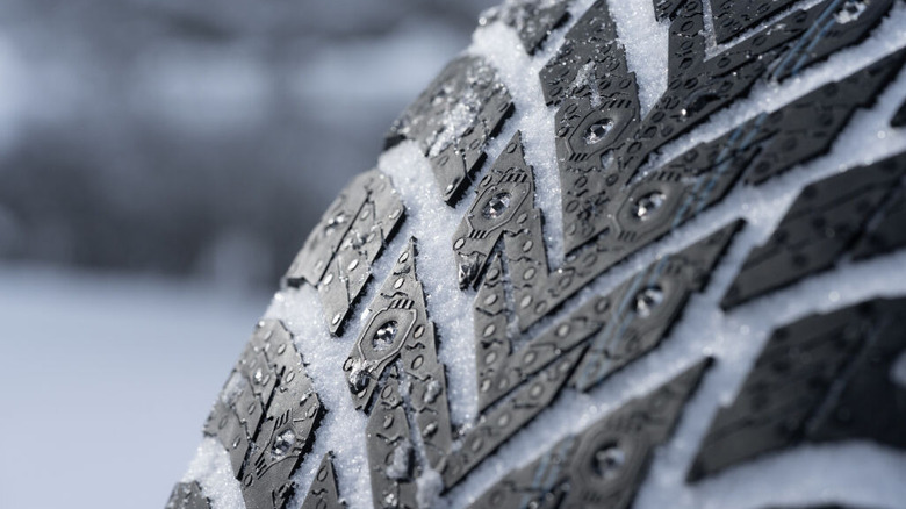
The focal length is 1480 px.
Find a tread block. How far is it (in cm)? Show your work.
Location: (595, 321)
Edges: (479, 367), (741, 223)
Size in pixels = sqrt((741 - 479)**2 + (367 - 223)**2) = 299 px
Actual size ~ 6.0 cm
Distance = focal length * actual size / size in pixels = 1480 * 6.0 / 299 = 29.7 cm
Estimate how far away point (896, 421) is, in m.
0.27
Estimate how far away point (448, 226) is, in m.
0.35
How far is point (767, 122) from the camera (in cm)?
31.0
